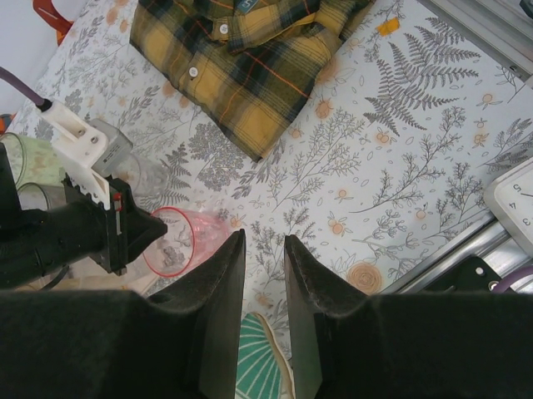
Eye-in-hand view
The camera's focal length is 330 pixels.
In the camera image, is the white clock @ x=508, y=197 up or down from the plaid shirt @ x=248, y=66?
Down.
Which direction, right or left, gets the white clock @ x=508, y=197 over to the plaid shirt @ x=248, y=66?
Left.
